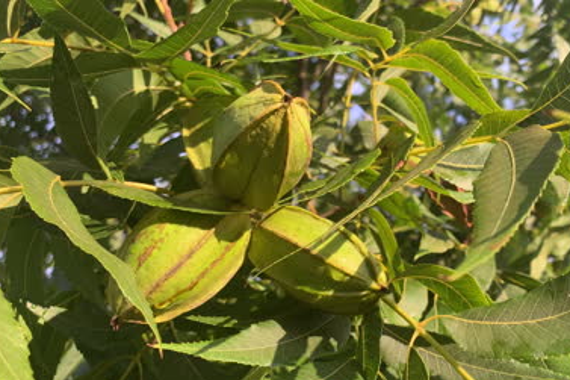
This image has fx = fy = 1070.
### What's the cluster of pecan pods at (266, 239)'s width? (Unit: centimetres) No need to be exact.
About 7 cm.

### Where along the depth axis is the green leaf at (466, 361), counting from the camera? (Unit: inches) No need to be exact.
13 in or so.

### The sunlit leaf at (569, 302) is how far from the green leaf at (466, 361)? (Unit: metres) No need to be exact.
Roughly 0.04 m.

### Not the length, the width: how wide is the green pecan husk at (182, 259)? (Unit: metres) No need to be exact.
Something like 0.03 m.

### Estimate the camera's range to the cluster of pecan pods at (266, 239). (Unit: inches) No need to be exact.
Depth: 13 in.

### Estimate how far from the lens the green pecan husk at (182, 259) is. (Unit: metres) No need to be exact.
Estimated at 0.32 m.

